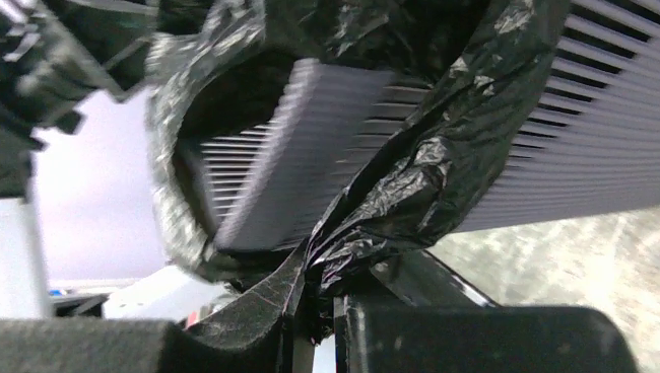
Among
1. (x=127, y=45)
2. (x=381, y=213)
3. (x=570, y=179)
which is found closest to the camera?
(x=381, y=213)

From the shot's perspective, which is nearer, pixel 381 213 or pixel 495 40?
pixel 495 40

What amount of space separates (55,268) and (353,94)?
81.7 cm

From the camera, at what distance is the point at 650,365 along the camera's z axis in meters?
0.289

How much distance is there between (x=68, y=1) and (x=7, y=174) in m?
0.178

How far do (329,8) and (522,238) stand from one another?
14.23 inches

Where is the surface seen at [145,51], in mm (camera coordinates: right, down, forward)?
(-127, -94, 309)

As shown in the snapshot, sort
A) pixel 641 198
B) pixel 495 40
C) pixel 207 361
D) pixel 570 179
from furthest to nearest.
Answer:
1. pixel 641 198
2. pixel 570 179
3. pixel 495 40
4. pixel 207 361

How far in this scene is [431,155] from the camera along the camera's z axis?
89mm

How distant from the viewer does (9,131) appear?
1.197 feet

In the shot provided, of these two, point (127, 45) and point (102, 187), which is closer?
point (127, 45)

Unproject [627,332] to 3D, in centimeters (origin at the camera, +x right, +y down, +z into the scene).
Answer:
(21.2, 10.5, 30.3)

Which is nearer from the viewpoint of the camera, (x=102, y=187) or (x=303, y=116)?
(x=303, y=116)

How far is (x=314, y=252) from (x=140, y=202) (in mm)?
727

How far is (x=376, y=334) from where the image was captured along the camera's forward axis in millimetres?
32

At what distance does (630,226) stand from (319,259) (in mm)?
292

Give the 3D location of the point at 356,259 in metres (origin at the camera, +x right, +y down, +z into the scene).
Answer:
(0.006, 0.017, 0.105)

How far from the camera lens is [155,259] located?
81.1 centimetres

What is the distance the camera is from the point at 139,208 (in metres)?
0.766

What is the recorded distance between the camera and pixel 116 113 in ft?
2.297

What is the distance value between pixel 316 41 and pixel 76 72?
0.329 metres

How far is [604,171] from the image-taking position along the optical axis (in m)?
0.194

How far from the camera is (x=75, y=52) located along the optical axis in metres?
0.308
